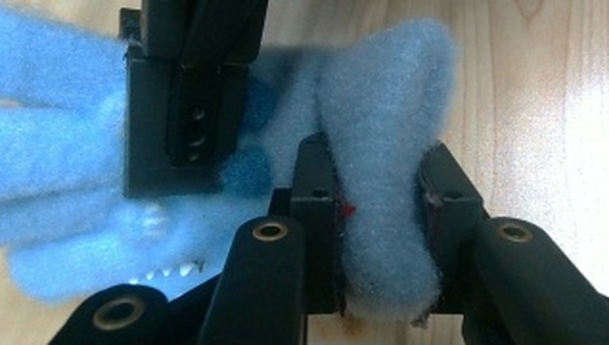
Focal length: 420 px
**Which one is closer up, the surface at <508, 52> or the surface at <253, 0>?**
the surface at <253, 0>

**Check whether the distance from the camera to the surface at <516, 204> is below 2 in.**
no

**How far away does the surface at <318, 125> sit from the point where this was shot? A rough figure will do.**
4 in

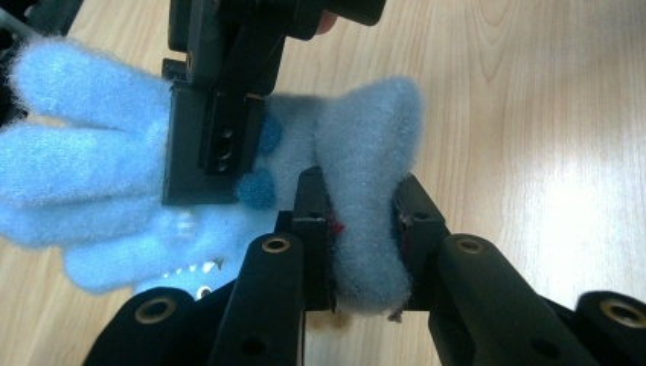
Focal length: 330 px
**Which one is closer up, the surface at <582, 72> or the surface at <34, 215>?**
the surface at <34, 215>

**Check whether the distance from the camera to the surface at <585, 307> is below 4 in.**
yes

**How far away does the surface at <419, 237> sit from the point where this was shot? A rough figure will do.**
3 in

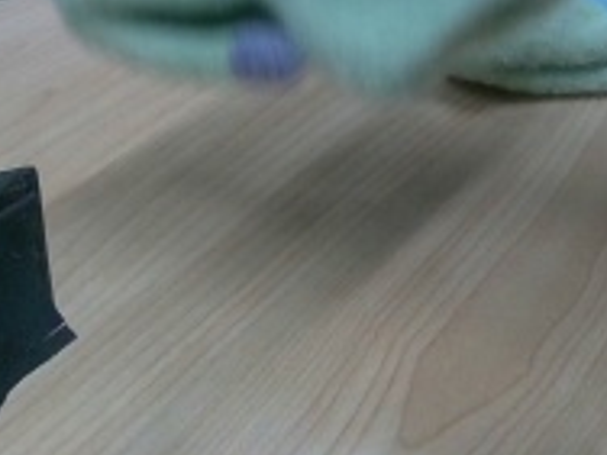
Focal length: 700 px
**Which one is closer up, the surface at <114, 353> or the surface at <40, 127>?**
the surface at <114, 353>

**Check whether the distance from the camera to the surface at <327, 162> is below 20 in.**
yes

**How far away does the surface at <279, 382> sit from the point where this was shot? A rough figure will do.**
7 in

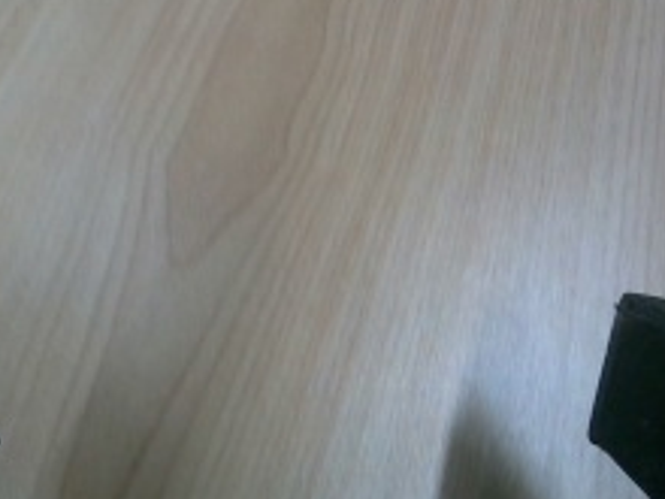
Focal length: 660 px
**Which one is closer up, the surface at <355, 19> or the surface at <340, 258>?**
the surface at <340, 258>

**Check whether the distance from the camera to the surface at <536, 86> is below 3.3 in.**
no

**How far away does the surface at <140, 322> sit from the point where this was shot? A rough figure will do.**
5 in

